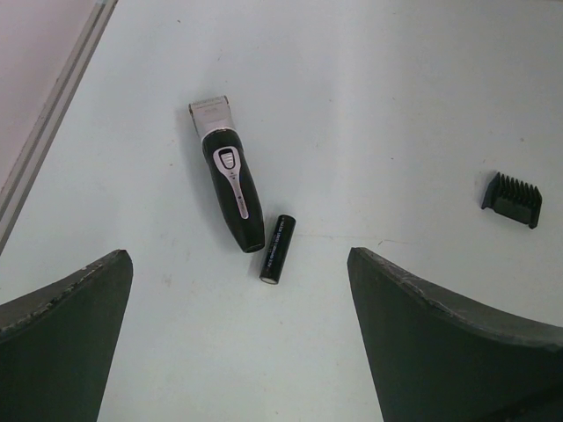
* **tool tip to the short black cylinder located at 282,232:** 21 centimeters.
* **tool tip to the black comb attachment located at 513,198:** 35 centimeters.
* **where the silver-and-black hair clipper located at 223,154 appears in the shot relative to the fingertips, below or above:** Above.
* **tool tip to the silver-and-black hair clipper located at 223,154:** 23 centimeters.
